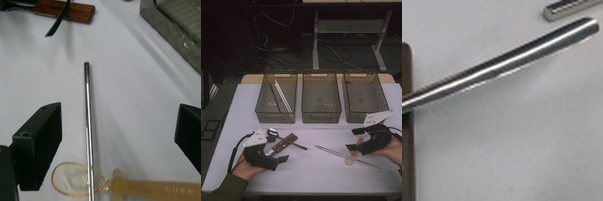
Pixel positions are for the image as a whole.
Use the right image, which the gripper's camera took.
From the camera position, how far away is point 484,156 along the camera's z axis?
0.167 metres

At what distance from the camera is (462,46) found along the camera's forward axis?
0.660ft

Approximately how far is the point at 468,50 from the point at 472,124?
0.041m

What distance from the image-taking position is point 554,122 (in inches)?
7.25

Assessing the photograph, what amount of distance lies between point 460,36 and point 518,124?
0.179ft

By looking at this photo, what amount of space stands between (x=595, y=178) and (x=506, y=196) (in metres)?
0.037

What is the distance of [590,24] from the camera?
16.9cm

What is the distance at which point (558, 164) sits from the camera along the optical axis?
172 mm

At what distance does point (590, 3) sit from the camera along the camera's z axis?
0.783ft

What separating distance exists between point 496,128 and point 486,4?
0.255ft

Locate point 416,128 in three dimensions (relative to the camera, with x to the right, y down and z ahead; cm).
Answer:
(-3.4, 1.1, 16.8)

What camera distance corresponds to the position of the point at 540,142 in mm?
176

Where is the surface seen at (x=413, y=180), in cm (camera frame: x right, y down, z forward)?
(-3.0, 2.6, 14.4)

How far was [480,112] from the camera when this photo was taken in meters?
0.180
